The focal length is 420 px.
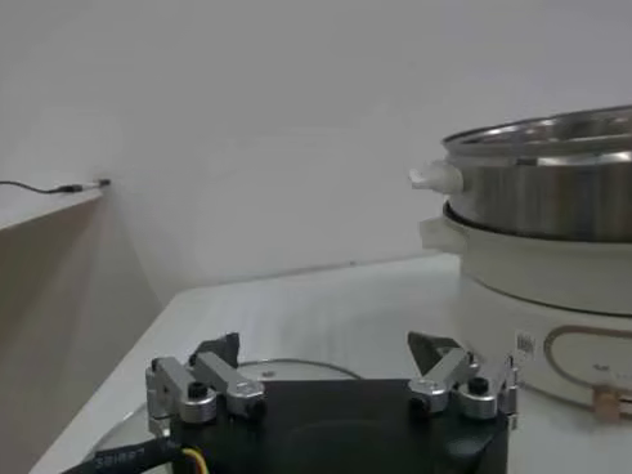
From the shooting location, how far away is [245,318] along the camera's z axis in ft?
2.024

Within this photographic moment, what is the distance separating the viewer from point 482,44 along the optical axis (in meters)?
0.675

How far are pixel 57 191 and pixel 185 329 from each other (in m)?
0.323

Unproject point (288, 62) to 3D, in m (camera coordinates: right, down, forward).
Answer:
(-0.045, -0.286, 0.695)

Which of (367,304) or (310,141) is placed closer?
(367,304)

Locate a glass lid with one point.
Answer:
[273, 372]

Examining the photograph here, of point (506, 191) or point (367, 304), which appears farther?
point (367, 304)

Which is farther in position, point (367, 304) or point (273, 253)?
point (273, 253)

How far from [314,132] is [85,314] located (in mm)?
574

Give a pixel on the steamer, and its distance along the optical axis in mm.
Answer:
(588,258), 305 mm

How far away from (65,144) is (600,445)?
0.851 metres

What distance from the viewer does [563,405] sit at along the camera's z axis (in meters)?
0.355

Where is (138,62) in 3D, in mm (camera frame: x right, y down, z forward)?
(-301, -295, 705)

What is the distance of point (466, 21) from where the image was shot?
2.191 ft

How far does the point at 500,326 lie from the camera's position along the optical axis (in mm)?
377

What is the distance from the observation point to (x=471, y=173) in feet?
1.210

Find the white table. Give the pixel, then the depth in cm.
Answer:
[312,309], 61.4 cm

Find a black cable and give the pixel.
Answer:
(71, 189)

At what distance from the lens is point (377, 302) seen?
0.608m

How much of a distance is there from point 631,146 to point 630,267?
0.081 m

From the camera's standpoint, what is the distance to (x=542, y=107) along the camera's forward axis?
694 millimetres
